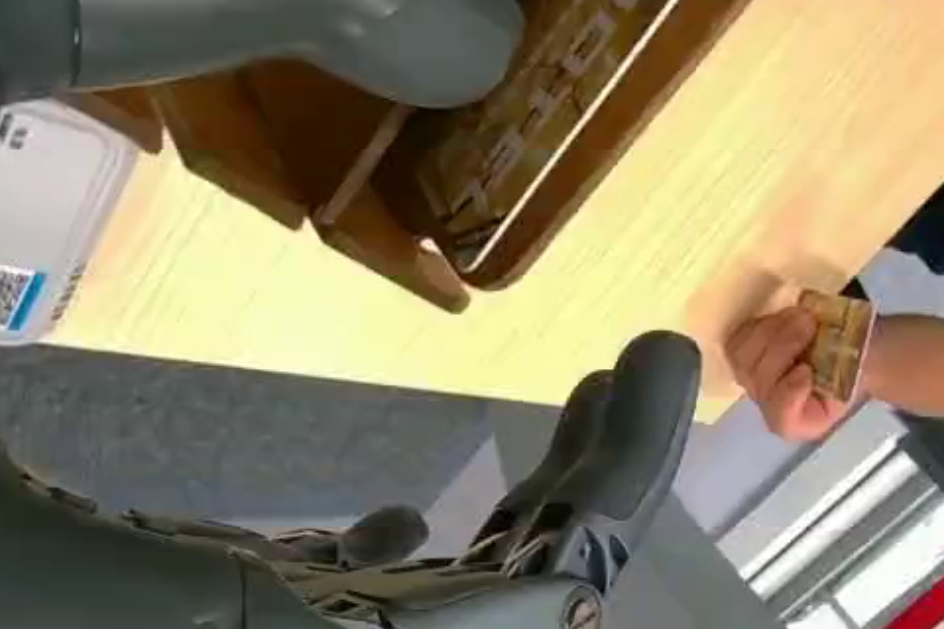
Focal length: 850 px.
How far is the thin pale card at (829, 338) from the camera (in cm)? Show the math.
Real span ≈ 5.7 cm
Edge pixels: (819, 390), (838, 296)
Apparent span = √((838 - 819)² + (390 - 296)²) = 96 px
Depth = focal length × real span / apparent span = 850 × 5.7 / 96 = 50.5 cm
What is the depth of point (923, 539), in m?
3.616
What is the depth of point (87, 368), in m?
1.298
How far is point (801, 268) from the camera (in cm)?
52.1
